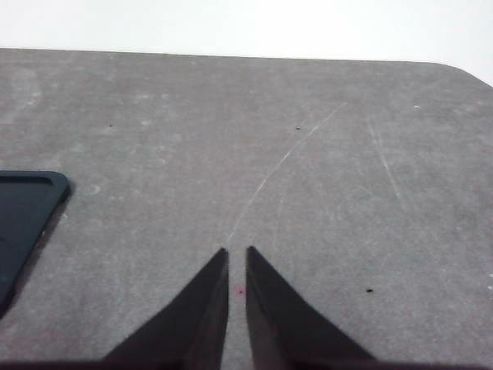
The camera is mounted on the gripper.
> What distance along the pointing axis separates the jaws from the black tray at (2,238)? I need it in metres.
Approximately 0.136 m.
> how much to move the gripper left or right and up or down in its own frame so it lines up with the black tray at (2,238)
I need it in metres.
In gripper coordinates, pointing the fingers straight at the black tray at (2,238) calls for a shift of 0.173 m to the left and 0.074 m down.
